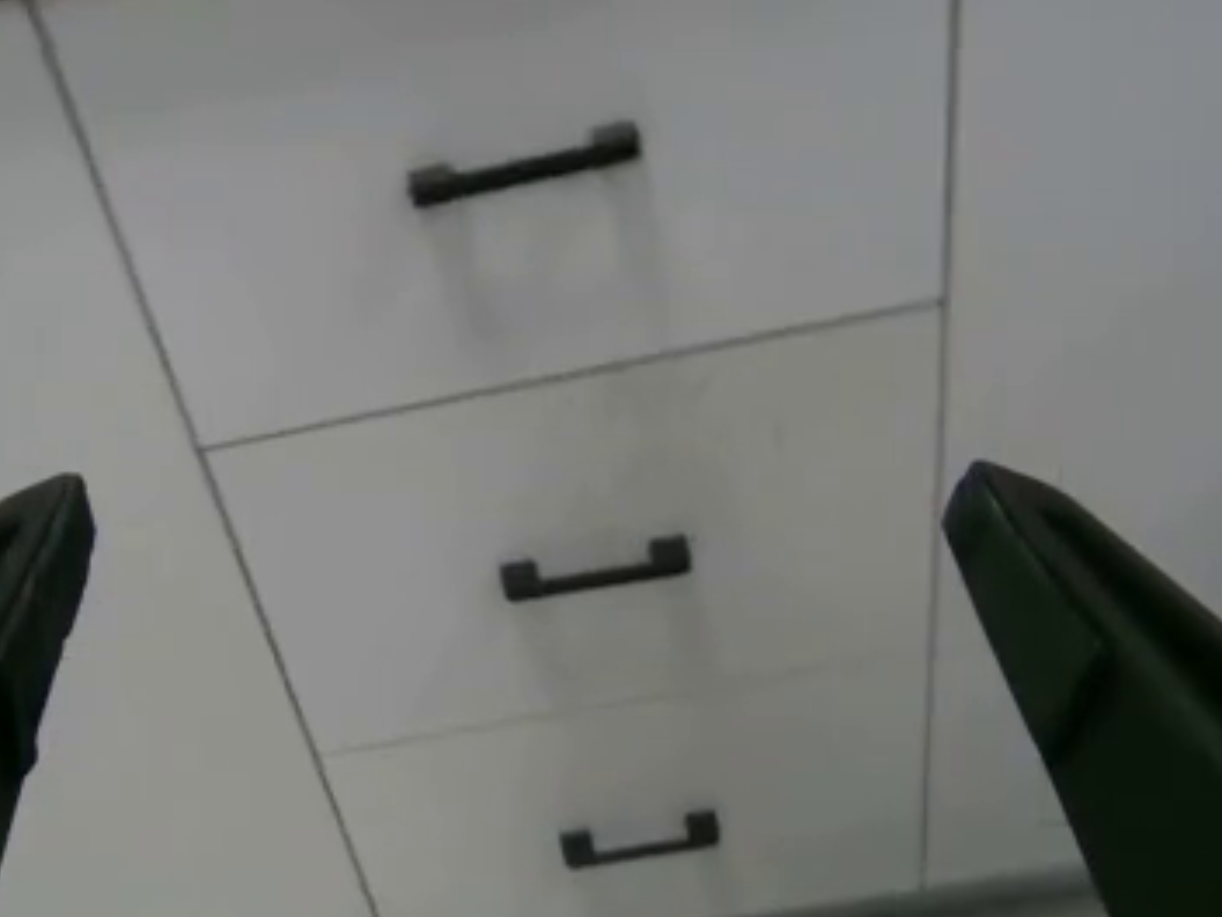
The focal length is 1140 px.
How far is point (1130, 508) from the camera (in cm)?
61.4
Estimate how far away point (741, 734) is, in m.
0.700
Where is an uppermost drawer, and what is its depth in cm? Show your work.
Pixel: (293, 71)
Opposite edges: (121, 217), (944, 49)
Apparent size = √((944 - 121)² + (217 - 49)²) = 840 px
True size ≈ 37.1 cm
Distance = focal length · true size / apparent size = 1140 · 37.1 / 840 = 50.4 cm
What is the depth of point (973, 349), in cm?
56.2
